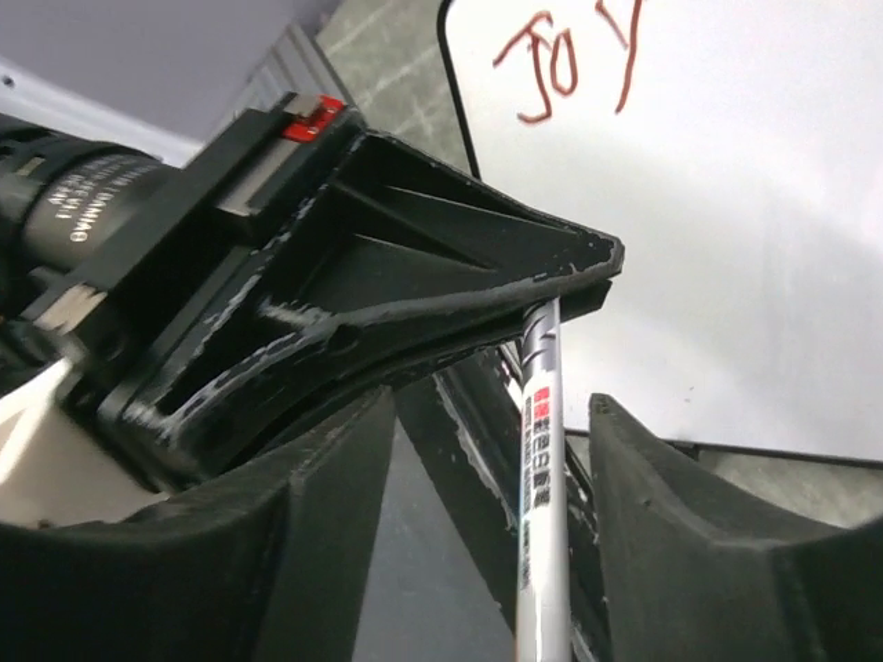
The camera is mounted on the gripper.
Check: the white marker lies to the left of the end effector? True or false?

false

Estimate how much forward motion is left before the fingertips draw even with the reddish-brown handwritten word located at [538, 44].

239 mm

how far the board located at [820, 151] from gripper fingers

220 mm

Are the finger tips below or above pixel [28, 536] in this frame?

above

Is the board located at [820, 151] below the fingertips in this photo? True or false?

false

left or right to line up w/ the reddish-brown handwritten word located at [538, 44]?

right

